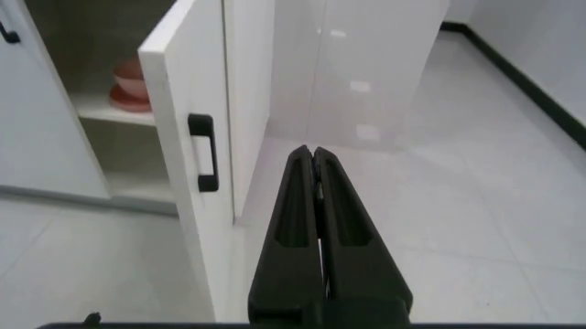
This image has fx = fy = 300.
Q1. depth check: the surface at (477, 166) vs the surface at (430, 250), which is farther
Reply in plain English.
A1. Of the two, the surface at (477, 166) and the surface at (430, 250), the farther is the surface at (477, 166).

Q2. Which object, the surface at (94, 266) or the surface at (150, 208), has more distance to the camera? Reply in plain English.
A2. Of the two, the surface at (94, 266) and the surface at (150, 208), the farther is the surface at (150, 208).

Q3. How much distance separates the camera from the surface at (504, 136)? No need to be exact. Reply in plain English.
A3. From the lens, the surface at (504, 136) is about 59 inches away.

Q4. Give me the depth of the surface at (444, 125). No need to be exact. Reply in plain English.
A4. The surface at (444, 125) appears at a camera distance of 60 inches.

